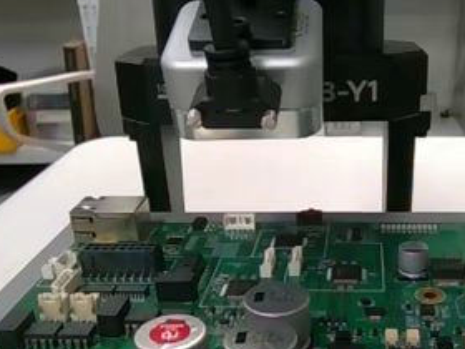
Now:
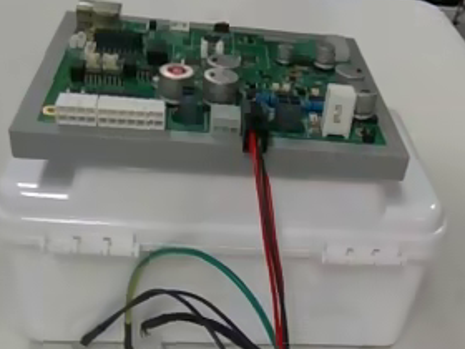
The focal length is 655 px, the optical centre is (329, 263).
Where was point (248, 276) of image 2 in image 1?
out of view
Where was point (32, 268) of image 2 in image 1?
out of view
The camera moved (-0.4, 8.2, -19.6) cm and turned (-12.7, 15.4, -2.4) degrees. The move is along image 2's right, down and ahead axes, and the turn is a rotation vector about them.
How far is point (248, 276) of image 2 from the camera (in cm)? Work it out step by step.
In image 1: out of view, so can't triangulate
Estimated depth ≈ 37.6 cm
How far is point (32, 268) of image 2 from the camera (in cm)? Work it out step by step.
In image 1: out of view, so can't triangulate
Estimated depth ≈ 35.0 cm
